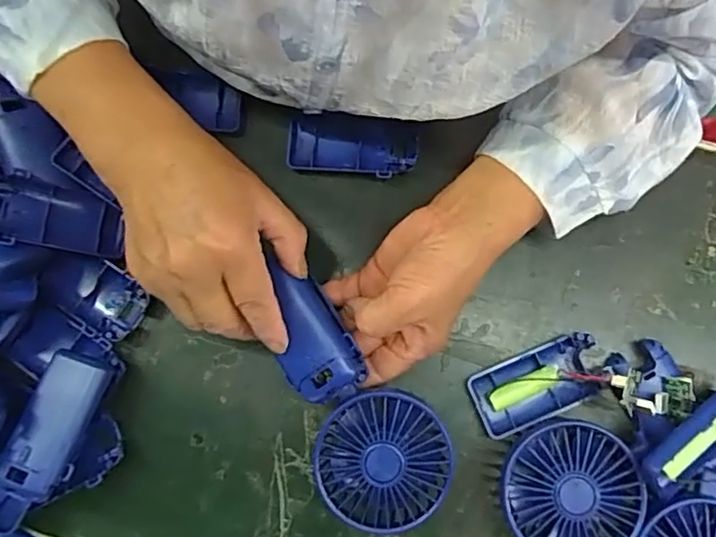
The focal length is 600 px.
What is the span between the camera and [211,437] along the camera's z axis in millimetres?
430

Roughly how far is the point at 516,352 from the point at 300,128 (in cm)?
23.0

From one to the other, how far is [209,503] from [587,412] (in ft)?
0.884

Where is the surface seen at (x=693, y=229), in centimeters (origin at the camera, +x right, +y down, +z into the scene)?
(24.7, -2.9, 42.5)

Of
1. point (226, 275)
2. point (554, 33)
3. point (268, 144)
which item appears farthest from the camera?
point (268, 144)

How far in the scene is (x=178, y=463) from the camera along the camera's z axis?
42.9 centimetres

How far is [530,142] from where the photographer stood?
1.225 ft

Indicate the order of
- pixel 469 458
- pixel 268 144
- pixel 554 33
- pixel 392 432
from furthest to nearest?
pixel 268 144
pixel 469 458
pixel 392 432
pixel 554 33

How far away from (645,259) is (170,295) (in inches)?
12.78

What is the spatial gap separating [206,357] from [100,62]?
0.207 meters

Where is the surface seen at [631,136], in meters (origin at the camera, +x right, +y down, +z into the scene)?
(0.175, -0.084, 0.369)

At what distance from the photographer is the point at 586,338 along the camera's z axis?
0.411 metres

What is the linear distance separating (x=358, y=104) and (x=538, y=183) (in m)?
0.123

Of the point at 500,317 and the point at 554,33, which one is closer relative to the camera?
the point at 554,33

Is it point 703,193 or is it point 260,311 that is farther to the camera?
point 703,193

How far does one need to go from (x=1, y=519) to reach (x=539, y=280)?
1.266 ft

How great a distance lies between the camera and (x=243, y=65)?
357 millimetres

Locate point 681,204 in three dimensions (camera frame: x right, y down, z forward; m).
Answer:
(0.241, -0.048, 0.430)

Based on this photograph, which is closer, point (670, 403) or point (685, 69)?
point (685, 69)

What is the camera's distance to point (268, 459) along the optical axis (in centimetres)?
42.6

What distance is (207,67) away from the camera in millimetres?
440

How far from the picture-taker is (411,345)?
383 millimetres

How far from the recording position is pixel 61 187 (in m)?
0.430
